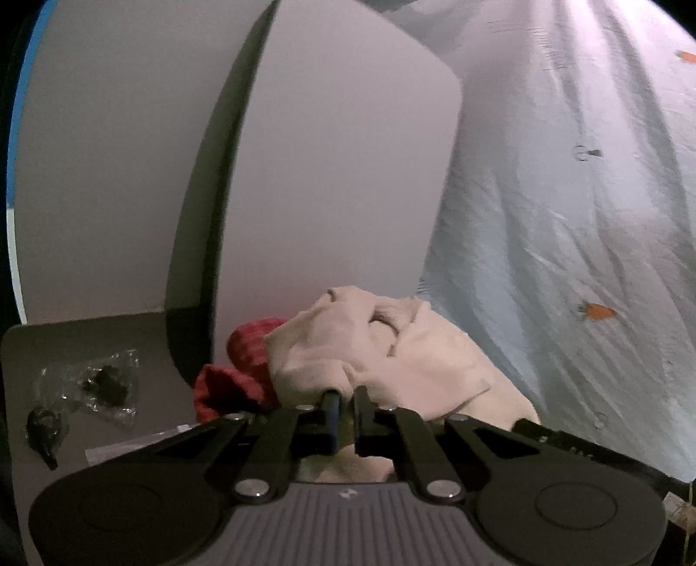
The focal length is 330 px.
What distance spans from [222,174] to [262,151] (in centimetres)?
6.4

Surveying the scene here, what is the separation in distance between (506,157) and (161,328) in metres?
0.659

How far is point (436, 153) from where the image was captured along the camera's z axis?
546 millimetres

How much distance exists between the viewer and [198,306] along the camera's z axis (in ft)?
1.455

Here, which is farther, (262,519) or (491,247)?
(491,247)

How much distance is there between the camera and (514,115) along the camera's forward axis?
1.509ft

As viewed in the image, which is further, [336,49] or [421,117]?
[421,117]

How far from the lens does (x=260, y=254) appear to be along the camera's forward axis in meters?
0.436

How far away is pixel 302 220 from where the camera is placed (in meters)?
0.456

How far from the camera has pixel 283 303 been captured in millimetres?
489

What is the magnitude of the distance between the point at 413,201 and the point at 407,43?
299 mm

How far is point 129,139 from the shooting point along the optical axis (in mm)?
272

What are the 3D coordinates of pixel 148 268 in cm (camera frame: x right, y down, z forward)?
(-27.9, -6.0, 37.0)

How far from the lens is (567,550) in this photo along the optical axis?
3.4 cm

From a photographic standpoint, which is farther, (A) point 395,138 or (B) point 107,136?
(A) point 395,138

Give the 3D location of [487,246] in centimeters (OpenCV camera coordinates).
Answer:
(25.3, -12.7, 56.9)

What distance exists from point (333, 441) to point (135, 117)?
406 mm
